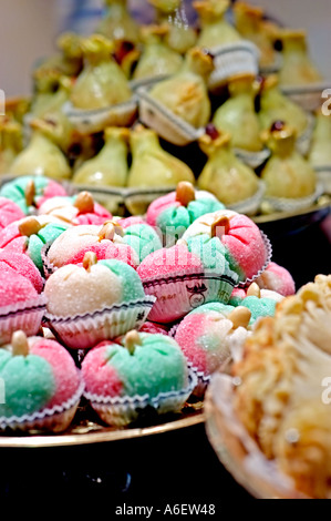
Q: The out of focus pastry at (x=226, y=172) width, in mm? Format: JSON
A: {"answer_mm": 29}
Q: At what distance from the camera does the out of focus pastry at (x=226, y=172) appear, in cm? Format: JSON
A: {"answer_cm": 56}
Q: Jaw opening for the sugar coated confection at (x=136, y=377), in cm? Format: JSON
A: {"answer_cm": 3}
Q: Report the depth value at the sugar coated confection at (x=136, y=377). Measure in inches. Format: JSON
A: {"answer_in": 12}
